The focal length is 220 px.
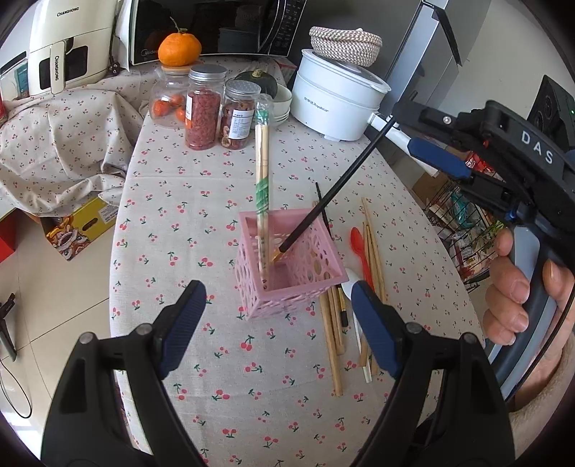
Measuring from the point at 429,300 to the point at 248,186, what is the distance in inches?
14.20

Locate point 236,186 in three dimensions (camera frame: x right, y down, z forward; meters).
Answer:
(-0.063, -0.061, 0.333)

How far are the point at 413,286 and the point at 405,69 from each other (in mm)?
588

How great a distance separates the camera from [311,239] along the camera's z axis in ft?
0.690

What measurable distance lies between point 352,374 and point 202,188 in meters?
0.325

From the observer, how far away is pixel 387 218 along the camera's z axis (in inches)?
15.38

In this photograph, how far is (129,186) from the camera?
0.276 meters

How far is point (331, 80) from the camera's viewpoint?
0.377 m

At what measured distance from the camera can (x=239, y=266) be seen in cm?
22.0

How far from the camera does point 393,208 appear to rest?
0.416 m

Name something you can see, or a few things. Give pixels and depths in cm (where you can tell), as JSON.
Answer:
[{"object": "white electric pot", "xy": [337, 96], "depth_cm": 39.8}, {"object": "air fryer", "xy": [60, 47]}, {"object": "pink perforated basket", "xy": [287, 266], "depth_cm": 27.2}, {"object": "white spoon", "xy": [350, 287]}, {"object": "red spoon", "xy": [359, 240], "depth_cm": 32.5}, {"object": "black chopstick", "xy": [334, 194]}]

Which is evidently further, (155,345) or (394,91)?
(394,91)

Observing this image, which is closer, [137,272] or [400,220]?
[137,272]

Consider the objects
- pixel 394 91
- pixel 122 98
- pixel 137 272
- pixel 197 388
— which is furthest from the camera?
pixel 394 91

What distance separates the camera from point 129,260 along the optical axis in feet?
0.727

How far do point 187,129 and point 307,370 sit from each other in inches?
15.48

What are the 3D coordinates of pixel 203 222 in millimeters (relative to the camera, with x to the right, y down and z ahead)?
(-98, -4, 282)

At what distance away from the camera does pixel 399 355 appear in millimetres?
61
